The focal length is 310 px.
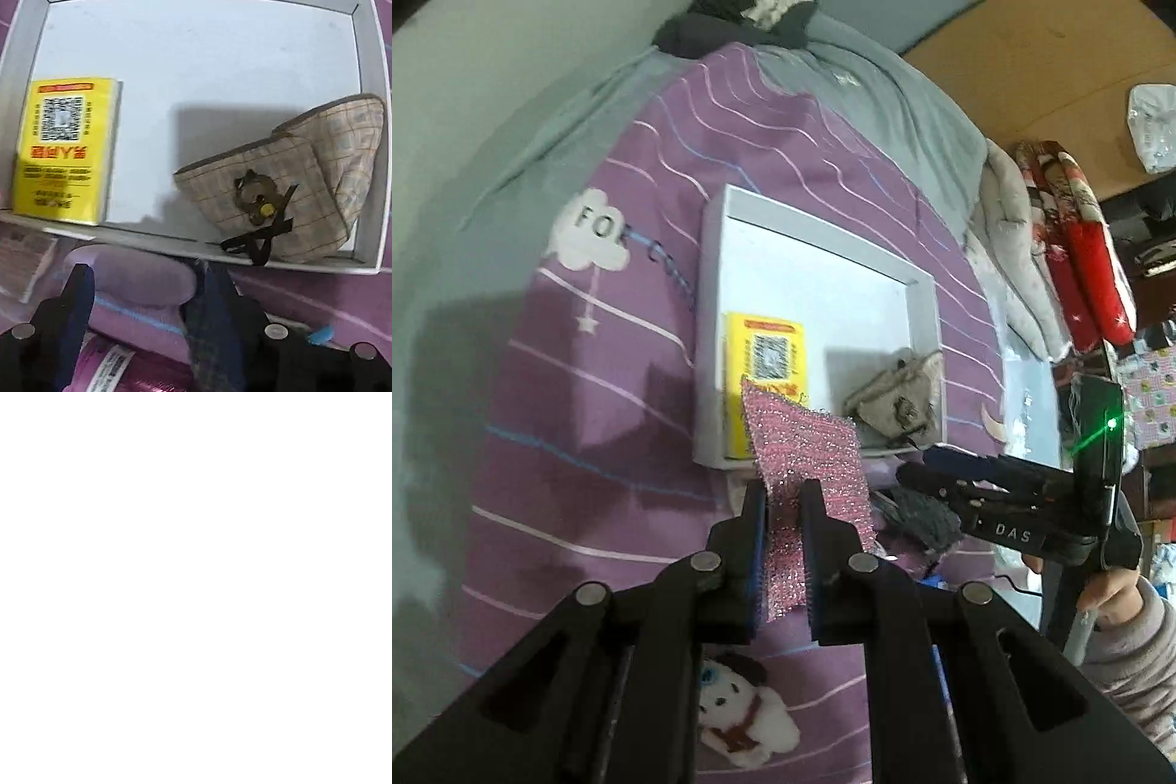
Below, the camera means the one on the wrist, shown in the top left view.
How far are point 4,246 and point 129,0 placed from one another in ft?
0.684

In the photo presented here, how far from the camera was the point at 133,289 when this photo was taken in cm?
13.9

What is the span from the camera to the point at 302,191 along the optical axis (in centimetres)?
15.3

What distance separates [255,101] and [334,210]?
0.088 meters

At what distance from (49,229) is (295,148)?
0.145 m

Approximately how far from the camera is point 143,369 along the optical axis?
6.06 inches

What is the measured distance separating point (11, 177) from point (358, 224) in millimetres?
245

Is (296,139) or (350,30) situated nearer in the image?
(296,139)

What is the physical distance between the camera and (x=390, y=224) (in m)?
0.185

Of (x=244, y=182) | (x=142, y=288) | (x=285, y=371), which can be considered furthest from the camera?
(x=244, y=182)

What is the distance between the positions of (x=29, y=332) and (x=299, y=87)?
20.2 centimetres

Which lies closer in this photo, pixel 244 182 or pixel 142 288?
pixel 142 288

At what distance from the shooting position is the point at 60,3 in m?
0.213

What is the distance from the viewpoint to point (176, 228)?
0.639ft

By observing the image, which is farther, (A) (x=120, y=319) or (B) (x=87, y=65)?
(B) (x=87, y=65)

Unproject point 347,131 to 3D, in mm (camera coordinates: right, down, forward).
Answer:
(83, -34, 152)

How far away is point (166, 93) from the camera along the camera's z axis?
19.8cm

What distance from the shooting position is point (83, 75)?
205 millimetres

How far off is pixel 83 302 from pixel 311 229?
0.113 m

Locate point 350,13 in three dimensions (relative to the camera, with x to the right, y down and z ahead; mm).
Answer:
(126, -138, 192)

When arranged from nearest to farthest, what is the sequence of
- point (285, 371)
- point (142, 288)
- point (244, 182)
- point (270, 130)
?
point (285, 371), point (142, 288), point (244, 182), point (270, 130)

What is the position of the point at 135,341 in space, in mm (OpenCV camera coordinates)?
(-34, 87, 171)

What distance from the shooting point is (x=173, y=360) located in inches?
6.69
